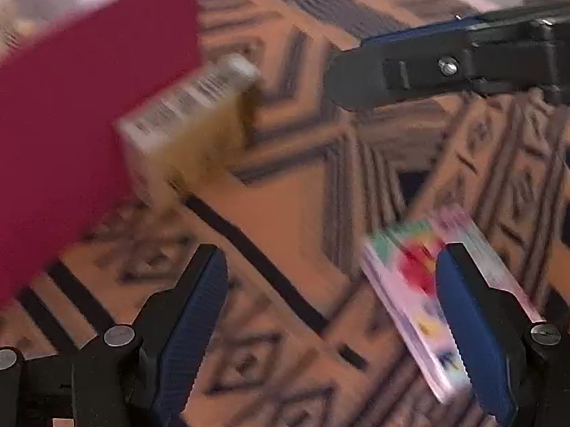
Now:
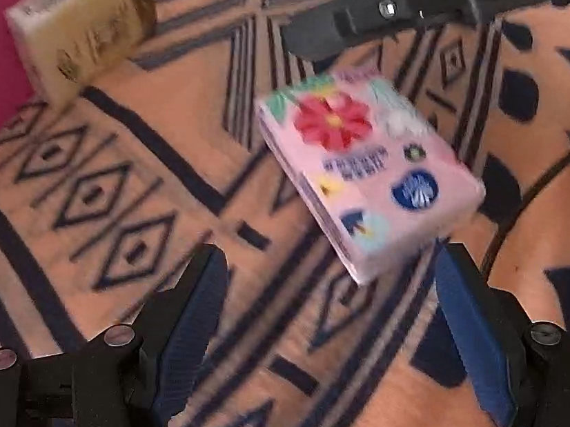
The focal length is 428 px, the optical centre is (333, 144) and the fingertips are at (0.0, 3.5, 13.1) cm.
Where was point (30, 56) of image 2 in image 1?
[139, 167]
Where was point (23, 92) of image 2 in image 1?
[123, 191]
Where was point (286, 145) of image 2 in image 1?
[389, 285]
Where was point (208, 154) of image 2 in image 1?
[310, 277]
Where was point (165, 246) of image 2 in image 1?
[274, 362]
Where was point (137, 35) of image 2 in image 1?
[237, 147]
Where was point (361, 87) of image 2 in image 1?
[453, 233]
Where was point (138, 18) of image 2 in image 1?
[241, 134]
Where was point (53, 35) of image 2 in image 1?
[167, 153]
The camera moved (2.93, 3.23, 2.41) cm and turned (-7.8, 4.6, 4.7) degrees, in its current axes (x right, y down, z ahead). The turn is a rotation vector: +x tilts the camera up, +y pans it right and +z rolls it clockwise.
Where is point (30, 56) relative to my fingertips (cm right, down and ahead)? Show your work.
In image 1: (139, 167)
Lens distortion: too large to triangulate
Depth by eye ≈ 14.5 cm
Right of the camera ≈ -12.9 cm
Down from the camera ≈ -3.7 cm
From the fingertips = (right, down, depth) - fingertips = (-12.9, -3.7, 14.5) - (0.0, 3.5, 13.1) = (-12.9, -7.2, 1.4) cm
Between the fingers? no
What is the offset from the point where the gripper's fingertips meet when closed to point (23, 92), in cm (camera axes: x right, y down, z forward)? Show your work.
In image 1: (123, 191)
Lens distortion: too large to triangulate
Depth by eye ≈ 16.6 cm
Right of the camera ≈ -15.0 cm
Down from the camera ≈ -2.5 cm
From the fingertips = (right, down, depth) - fingertips = (-15.0, -2.5, 16.6) - (0.0, 3.5, 13.1) = (-15.0, -6.0, 3.5) cm
Between the fingers? no
